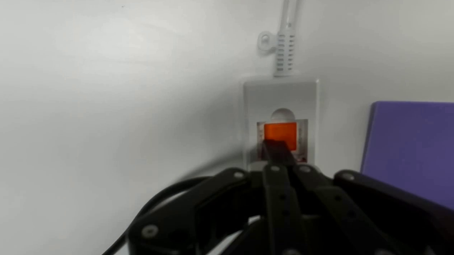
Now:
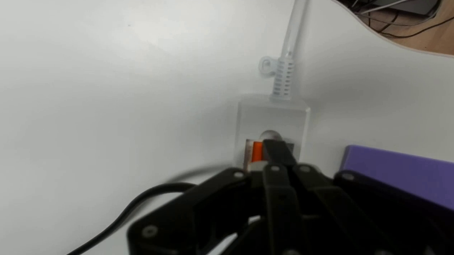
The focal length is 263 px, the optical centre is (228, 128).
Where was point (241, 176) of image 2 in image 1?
on the gripper
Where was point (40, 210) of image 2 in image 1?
[46, 235]
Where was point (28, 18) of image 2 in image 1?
[1, 17]
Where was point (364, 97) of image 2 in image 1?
[381, 52]
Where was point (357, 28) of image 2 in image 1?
out of view
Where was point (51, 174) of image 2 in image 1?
[53, 192]
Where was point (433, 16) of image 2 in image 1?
out of view
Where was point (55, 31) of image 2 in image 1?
[35, 27]
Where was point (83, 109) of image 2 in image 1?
[81, 112]
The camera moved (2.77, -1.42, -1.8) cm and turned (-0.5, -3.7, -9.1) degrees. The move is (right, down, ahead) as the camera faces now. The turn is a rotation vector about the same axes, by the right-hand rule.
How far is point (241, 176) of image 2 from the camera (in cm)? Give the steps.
Match in image 1: it moves with the camera, so can't triangulate
Depth by eye ≈ 11.9 cm
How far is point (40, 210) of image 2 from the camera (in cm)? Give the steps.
Match in image 1: (46, 235)
Lens distortion: small
With the camera's turn undone = (46, 235) rotated by (0.5, 3.7, 9.1) degrees = (57, 200)
Disparity in x = 57 − 40 = 17 px
Pixels from centre = 57 − 228 = -171 px
Depth = (focal length × move right − pixels from centre × move ahead) / disparity = (263 × 2.77 − (-171) × (-1.8)) / 17 = (728.51 − 307.8) / 17 = 420.71 / 17 = 24.7 cm
